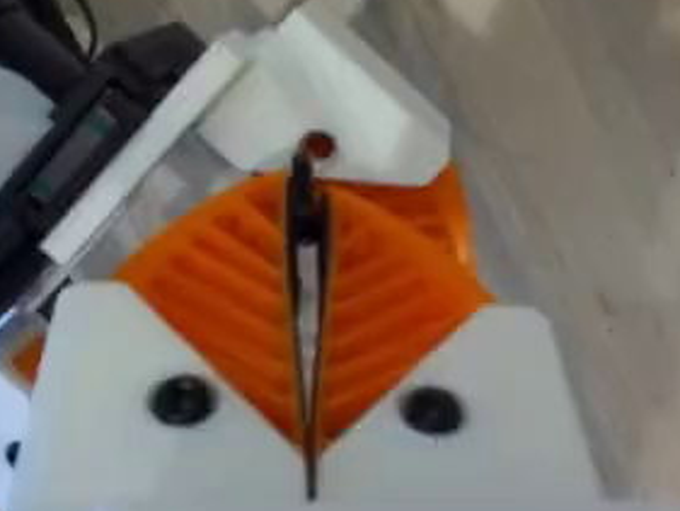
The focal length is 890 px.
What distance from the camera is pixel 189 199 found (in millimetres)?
425

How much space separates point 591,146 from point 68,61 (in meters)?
0.234

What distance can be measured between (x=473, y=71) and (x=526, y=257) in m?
0.087

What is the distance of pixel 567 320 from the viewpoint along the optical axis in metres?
0.408

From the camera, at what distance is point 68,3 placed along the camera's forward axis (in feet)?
1.316

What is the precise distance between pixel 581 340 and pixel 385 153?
0.747 feet

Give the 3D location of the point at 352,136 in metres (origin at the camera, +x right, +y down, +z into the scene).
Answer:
(0.003, -0.029, 0.214)

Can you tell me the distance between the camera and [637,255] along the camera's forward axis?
1.284 feet

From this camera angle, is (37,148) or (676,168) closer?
(37,148)

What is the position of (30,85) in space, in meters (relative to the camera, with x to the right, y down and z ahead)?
(-0.077, -0.042, 0.213)

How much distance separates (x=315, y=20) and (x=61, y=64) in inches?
2.74

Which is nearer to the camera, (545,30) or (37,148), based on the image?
(37,148)

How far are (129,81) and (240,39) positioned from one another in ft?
0.093

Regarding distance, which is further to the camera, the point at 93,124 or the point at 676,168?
the point at 676,168

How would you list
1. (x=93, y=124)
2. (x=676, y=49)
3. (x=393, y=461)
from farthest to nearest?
(x=676, y=49)
(x=93, y=124)
(x=393, y=461)

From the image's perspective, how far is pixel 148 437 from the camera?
129 millimetres

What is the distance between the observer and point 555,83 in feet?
1.222

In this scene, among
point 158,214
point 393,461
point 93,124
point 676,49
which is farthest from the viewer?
point 158,214

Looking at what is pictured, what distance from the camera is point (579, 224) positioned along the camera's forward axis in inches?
15.41

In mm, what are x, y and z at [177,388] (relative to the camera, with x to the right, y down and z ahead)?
(-25, 20, 137)

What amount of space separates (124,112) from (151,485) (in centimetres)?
11.1

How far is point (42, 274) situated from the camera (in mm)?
251

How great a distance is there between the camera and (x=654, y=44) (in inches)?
14.17
